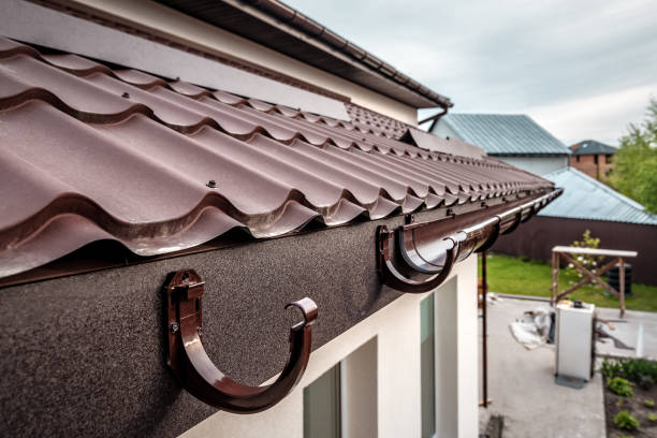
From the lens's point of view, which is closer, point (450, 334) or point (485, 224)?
point (485, 224)

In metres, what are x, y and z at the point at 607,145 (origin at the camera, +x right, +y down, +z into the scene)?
(42.68, -11.27, 60.56)

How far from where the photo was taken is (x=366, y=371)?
2592mm

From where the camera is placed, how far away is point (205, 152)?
119cm

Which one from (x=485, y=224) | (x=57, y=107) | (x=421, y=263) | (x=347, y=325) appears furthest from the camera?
(x=485, y=224)

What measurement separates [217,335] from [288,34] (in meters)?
3.42

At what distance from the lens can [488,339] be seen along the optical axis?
419 inches

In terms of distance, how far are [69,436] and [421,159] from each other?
3.03 metres

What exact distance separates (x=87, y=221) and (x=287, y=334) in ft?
1.96

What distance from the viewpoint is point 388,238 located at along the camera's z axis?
1466 mm

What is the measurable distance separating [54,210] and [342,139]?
2121mm

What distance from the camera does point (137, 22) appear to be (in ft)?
8.60

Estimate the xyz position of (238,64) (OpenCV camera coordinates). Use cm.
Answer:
(-82, -141, 362)

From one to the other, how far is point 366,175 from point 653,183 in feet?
64.4

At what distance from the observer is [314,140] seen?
2.12m

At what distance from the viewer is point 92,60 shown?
1896mm

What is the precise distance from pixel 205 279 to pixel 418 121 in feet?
27.3

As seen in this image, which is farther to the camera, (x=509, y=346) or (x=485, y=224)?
(x=509, y=346)

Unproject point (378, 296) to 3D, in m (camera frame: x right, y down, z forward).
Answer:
(0.19, 0.29, 1.49)

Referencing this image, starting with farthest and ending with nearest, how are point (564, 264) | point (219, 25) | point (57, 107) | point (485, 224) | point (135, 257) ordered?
point (564, 264)
point (219, 25)
point (485, 224)
point (57, 107)
point (135, 257)

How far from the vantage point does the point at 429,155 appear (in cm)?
380

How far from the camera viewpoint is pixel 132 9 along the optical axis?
8.52 feet

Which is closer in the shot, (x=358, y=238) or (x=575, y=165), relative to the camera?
(x=358, y=238)
